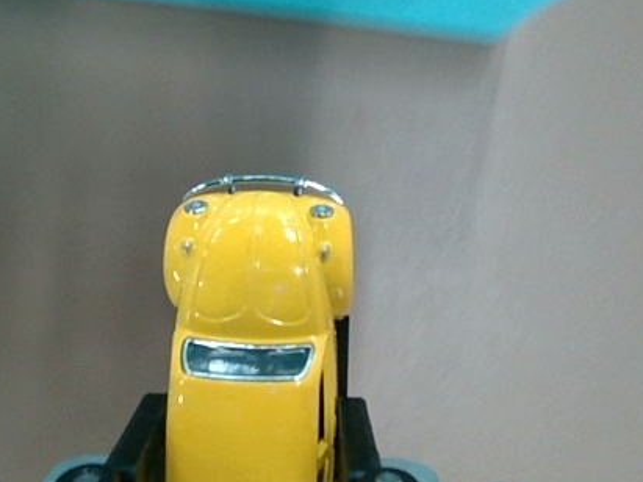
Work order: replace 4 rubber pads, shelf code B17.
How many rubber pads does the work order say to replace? 4 rubber pads
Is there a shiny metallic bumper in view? Yes, there is.
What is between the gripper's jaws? A yellow toy car.
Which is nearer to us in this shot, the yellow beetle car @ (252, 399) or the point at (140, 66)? The yellow beetle car @ (252, 399).
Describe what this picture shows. A yellow toy car is between the dark jaws of a gripper over a plain greyish surface, with part of a cyan object at the top edge.
